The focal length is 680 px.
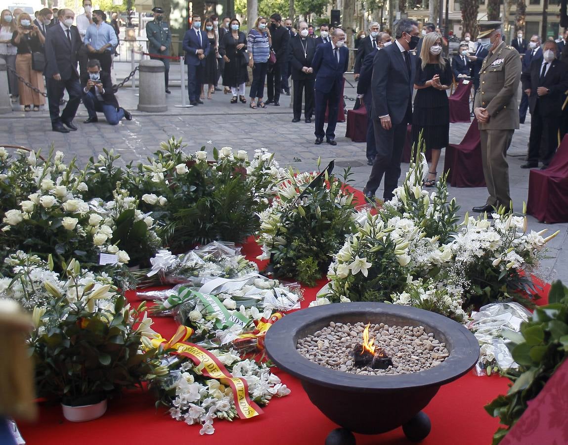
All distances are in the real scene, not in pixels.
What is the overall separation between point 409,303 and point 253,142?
299 inches

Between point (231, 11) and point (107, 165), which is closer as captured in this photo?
point (107, 165)

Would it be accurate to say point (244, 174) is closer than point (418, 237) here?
No

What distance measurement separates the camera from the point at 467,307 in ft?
15.5

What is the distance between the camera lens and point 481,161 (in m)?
8.73

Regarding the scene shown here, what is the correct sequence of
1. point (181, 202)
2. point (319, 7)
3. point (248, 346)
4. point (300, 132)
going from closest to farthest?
point (248, 346) < point (181, 202) < point (300, 132) < point (319, 7)

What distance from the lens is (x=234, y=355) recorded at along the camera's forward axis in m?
3.79

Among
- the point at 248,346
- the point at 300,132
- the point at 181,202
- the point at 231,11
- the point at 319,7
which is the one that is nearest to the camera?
the point at 248,346

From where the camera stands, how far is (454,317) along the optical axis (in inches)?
167

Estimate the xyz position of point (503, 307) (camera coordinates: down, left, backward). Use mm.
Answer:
(555, -1431, -4414)

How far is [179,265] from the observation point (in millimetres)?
5145

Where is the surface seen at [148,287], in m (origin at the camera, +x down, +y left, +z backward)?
(0.49, 1.03, -5.14)

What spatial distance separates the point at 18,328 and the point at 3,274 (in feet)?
12.0

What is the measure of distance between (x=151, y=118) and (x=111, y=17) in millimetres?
10844

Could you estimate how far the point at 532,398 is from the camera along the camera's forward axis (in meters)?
2.16

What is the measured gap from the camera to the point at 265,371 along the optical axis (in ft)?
12.1

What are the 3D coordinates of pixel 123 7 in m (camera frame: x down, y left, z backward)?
(-16.46, 12.25, -51.91)

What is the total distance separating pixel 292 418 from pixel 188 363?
2.16 ft

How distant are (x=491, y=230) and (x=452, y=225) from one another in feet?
1.64

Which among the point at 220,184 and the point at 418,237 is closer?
the point at 418,237

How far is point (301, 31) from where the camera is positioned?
13688 mm

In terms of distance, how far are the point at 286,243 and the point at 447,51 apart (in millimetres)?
13116

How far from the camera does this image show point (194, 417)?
10.8 ft
